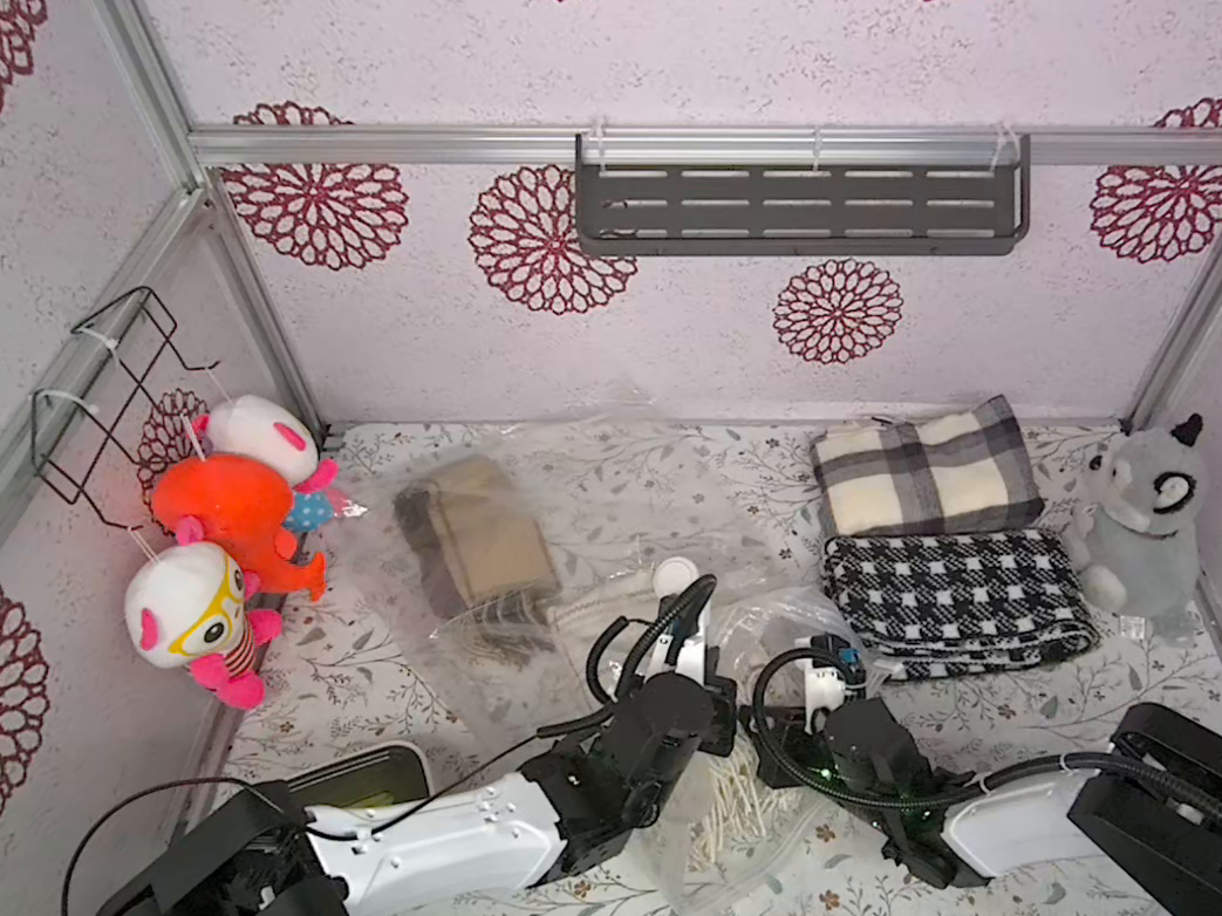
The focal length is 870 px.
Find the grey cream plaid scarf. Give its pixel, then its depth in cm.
(970, 466), 109.9 cm
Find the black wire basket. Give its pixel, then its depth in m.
(89, 421), 0.766 m
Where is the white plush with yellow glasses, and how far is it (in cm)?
(190, 607), 81.4 cm
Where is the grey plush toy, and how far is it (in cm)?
(1132, 535), 96.2 cm
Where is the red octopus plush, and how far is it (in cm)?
(246, 512), 91.0 cm
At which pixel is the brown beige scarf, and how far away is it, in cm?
(469, 528), 105.5 cm
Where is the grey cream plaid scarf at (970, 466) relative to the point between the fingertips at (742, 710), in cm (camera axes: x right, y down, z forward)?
30.0, -26.1, 19.9
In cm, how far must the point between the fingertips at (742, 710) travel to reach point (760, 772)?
9.7
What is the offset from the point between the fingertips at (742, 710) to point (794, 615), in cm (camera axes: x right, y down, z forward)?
4.5, -10.8, -8.2
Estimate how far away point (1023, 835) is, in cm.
60.2
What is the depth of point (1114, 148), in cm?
94.0
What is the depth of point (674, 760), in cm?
63.7
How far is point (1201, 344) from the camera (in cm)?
113.9
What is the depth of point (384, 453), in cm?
121.0
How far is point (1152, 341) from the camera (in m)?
1.170
